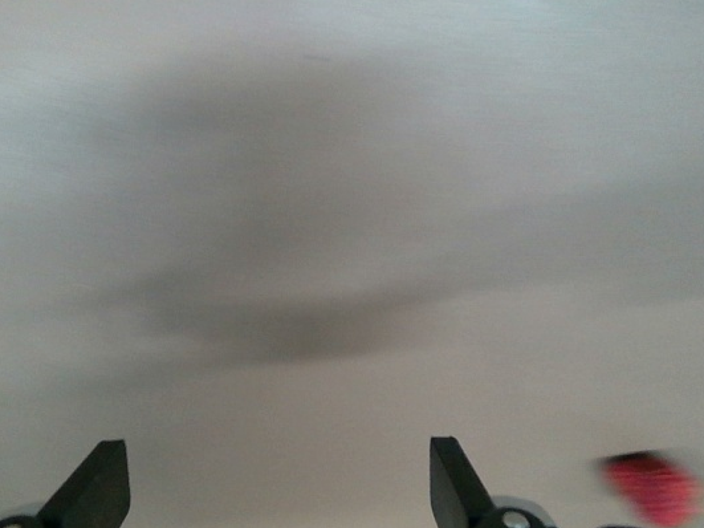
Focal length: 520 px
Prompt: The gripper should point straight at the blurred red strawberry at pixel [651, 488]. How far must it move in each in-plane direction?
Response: 176 mm right; 61 mm down.

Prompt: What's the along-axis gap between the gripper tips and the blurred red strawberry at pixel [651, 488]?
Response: 75 mm.

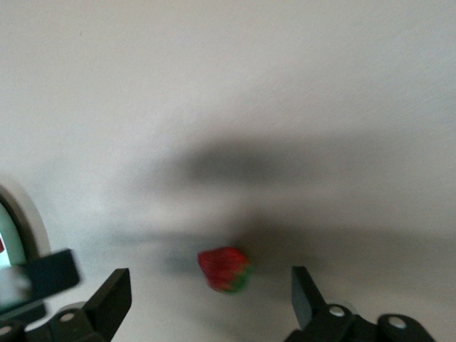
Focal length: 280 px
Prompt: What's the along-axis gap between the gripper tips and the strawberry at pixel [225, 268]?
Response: 33 mm.

